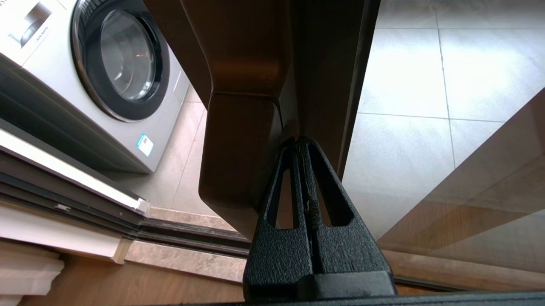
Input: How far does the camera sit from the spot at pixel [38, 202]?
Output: 30.4 in
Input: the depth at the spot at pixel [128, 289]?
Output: 45.0 in
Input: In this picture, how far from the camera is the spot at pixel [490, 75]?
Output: 52.7 in
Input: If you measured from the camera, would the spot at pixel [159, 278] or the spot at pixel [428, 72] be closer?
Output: the spot at pixel [159, 278]
